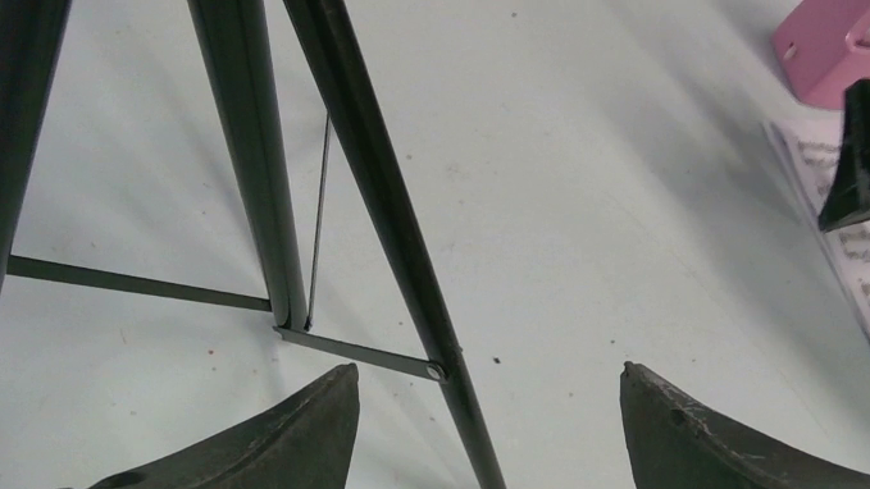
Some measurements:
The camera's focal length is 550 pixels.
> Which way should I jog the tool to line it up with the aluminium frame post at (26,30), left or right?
left
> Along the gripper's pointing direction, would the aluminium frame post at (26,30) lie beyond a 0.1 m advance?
no
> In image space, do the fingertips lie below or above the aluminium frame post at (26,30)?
below
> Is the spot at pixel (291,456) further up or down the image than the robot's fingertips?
down
